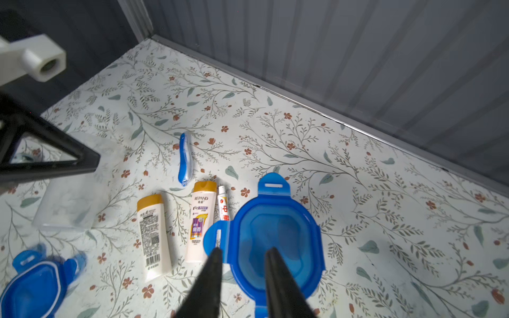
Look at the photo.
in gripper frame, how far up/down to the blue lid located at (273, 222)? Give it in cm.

Down 4 cm

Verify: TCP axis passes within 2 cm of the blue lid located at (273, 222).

No

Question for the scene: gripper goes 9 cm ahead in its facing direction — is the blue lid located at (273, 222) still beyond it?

No

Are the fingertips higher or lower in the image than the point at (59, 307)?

Higher

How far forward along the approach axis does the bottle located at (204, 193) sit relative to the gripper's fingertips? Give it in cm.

18 cm

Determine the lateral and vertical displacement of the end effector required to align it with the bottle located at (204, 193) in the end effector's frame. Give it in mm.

Left 75 mm, then down 102 mm

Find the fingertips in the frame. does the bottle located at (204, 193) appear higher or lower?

Higher

